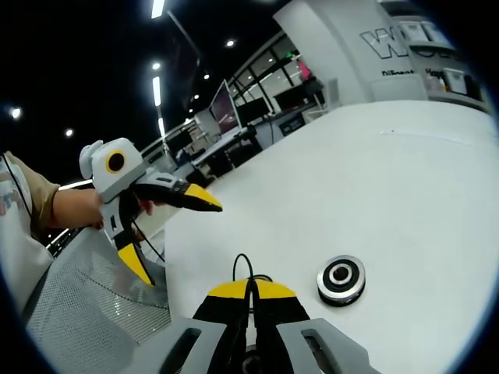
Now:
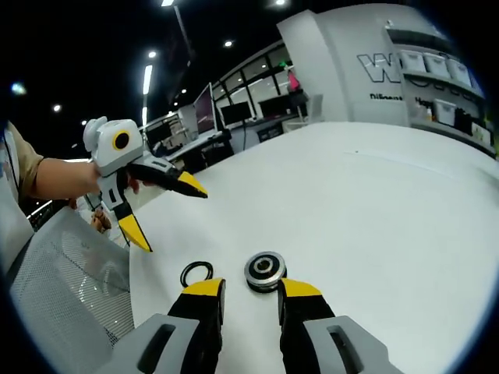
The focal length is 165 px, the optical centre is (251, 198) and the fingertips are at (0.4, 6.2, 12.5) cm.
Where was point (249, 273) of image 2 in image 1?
[323, 283]
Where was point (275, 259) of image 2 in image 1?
[353, 266]
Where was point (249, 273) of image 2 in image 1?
[322, 283]
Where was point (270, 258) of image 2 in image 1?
[347, 265]
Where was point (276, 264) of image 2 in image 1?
[355, 272]
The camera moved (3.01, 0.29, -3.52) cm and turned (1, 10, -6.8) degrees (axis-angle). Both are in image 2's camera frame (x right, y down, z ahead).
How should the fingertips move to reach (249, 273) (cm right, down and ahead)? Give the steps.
Match in image 1: (323, 283)
Lens distortion: too large to triangulate
Depth ~ 15.1 cm
Right of the camera ~ -0.2 cm
Down from the camera ~ 7.4 cm
Offset = (right, down, depth) - fingertips = (-0.2, 7.4, 15.1) - (0.4, 6.2, 12.5) = (-0.6, 1.2, 2.6) cm
Would closing now pinch that exact spot? no
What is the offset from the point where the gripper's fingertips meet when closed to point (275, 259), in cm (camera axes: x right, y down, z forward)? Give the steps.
Match in image 1: (353, 266)
Lens distortion: too large to triangulate
Depth ~ 15.6 cm
Right of the camera ~ 2.4 cm
Down from the camera ~ 6.1 cm
Offset = (right, down, depth) - fingertips = (2.4, 6.1, 15.6) - (0.4, 6.2, 12.5) = (2.0, -0.1, 3.1) cm
Would closing now pinch that exact spot? no
